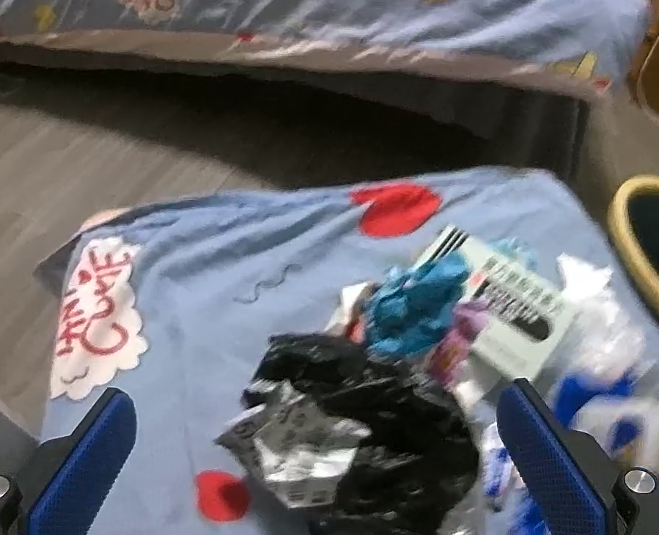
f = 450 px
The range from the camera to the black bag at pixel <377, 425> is 9 inches.
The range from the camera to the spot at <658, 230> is 20 inches.
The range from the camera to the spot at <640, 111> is 49 inches.
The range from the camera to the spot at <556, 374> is 13 inches.
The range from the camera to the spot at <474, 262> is 13 inches.
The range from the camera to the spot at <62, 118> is 36 inches.
